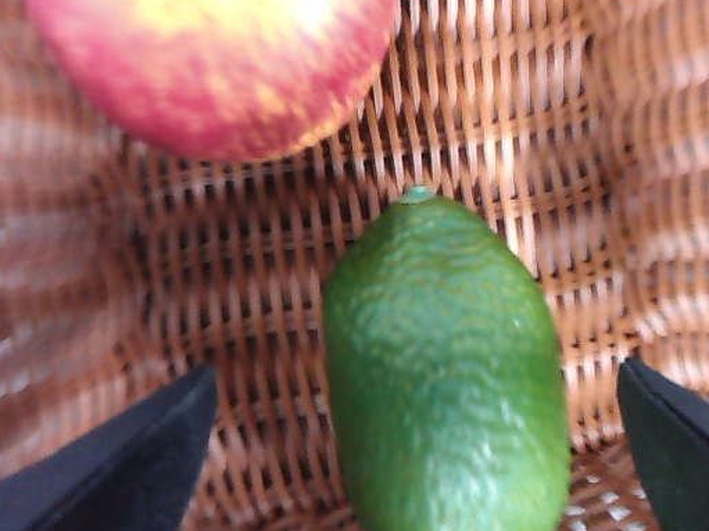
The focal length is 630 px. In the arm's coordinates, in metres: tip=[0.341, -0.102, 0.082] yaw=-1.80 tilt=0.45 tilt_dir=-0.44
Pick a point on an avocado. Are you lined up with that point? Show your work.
Avocado: pixel (444, 379)
Spot straight below the gripper: (424, 379)
Gap right in the image ~ 0.004 m
Gap up in the image ~ 0.001 m
Image right, in the arm's axes = (cos(yaw), sin(yaw)) = (cos(-1.80), sin(-1.80)) = (-0.227, -0.974)
Image up, in the arm's axes = (-sin(yaw), cos(yaw)) = (0.974, -0.227)
Move = gap right * image right + gap up * image up = 0.004 * (-0.227, -0.974) + 0.001 * (0.974, -0.227) = (0.000, -0.004) m
Goal = tip + move = (0.341, -0.102) + (0.000, -0.004) = (0.341, -0.106) m
Length of the move = sqrt(0.000**2 + (-0.004)**2) = 0.004 m
Lined up (within 0.02 m)? 0.004 < 0.02, so yes
